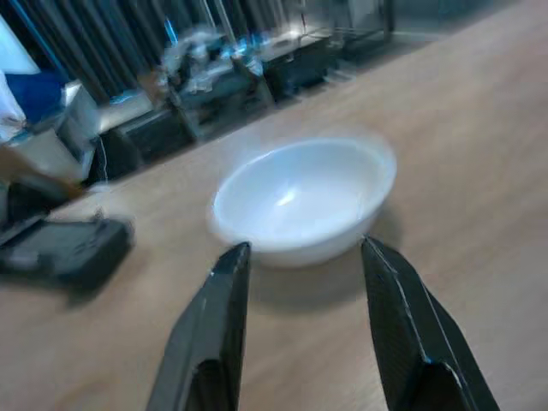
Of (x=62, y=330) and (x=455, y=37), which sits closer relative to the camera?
(x=62, y=330)

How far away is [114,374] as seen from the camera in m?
0.254

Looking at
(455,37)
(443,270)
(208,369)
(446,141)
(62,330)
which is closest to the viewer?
(208,369)

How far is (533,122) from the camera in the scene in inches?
13.58

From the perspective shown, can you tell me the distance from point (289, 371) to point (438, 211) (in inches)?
6.79

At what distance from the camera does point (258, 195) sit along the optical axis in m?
0.339

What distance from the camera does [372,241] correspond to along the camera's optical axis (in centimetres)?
10.4

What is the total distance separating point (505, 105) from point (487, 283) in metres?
0.257

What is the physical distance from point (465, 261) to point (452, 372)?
20.2 centimetres

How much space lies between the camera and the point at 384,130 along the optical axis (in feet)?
1.383

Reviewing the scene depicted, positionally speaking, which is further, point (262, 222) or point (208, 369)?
point (262, 222)

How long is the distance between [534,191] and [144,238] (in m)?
0.370

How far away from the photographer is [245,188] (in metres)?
0.335

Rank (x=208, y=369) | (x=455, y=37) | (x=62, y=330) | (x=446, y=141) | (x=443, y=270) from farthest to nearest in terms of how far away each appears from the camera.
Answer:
(x=455, y=37) > (x=446, y=141) > (x=62, y=330) > (x=443, y=270) > (x=208, y=369)

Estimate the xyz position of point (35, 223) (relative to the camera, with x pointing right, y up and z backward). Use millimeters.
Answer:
(-303, -23, -436)

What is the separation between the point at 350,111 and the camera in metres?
0.495

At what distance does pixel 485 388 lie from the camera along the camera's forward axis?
61 mm

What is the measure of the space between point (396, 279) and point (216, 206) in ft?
0.767

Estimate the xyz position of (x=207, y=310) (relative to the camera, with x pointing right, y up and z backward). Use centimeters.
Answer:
(-1.5, -2.3, -7.6)

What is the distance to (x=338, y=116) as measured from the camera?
19.42 inches

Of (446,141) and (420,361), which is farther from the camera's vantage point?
(446,141)

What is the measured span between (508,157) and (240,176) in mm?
244

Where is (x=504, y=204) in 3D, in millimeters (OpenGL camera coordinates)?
(175, 0, -270)
